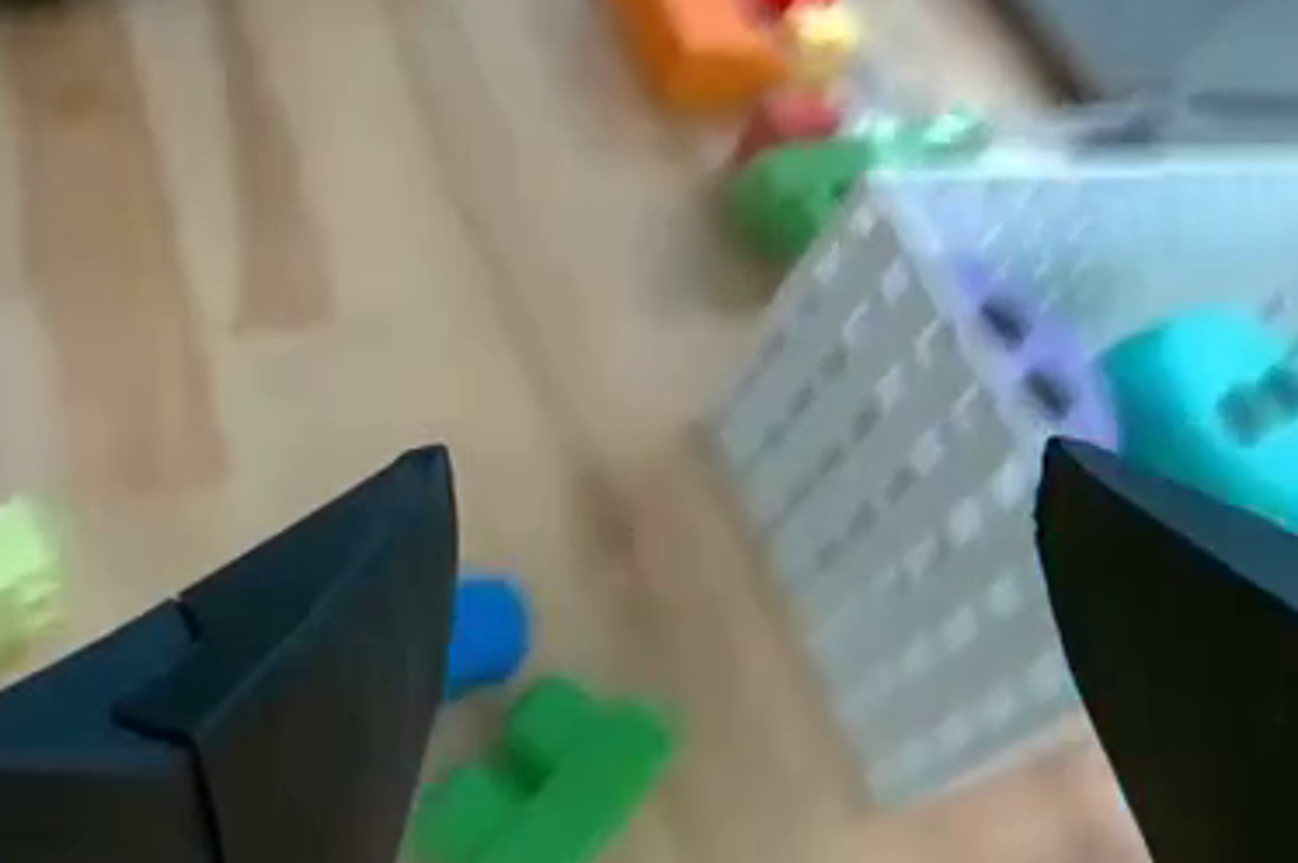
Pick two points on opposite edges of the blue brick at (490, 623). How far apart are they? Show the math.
Real span ≈ 2.7 cm
Endpoints: (484, 684), (495, 576)
Apparent span = √((495 − 484)² + (684 − 576)²) = 109 px
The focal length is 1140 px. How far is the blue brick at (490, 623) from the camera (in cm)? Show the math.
Depth = focal length × real span ÷ apparent span = 1140 × 2.7 ÷ 109 = 28.2 cm
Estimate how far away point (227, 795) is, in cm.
6.1
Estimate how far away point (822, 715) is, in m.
0.34
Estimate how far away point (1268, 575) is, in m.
0.08
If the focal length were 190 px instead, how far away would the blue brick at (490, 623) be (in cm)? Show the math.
Depth = focal length × real span ÷ apparent span = 190 × 2.7 ÷ 109 = 4.7 cm
